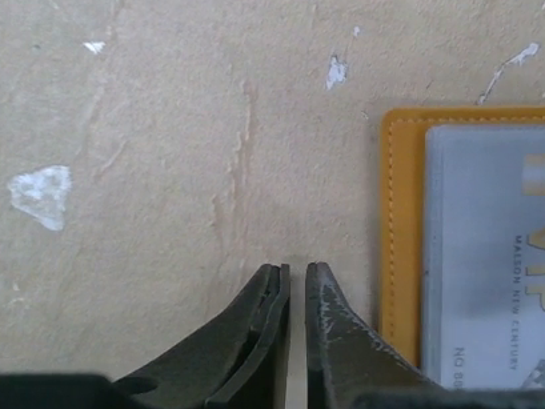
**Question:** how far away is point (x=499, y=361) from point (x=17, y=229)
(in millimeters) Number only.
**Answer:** 136

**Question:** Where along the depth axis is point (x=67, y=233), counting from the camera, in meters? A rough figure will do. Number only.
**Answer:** 0.16

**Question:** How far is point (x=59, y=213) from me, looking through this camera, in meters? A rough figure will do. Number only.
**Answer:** 0.16

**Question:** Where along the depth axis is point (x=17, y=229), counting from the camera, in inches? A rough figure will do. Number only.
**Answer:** 6

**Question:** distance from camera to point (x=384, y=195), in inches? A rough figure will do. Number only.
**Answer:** 6

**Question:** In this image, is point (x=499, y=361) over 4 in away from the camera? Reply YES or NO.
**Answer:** YES

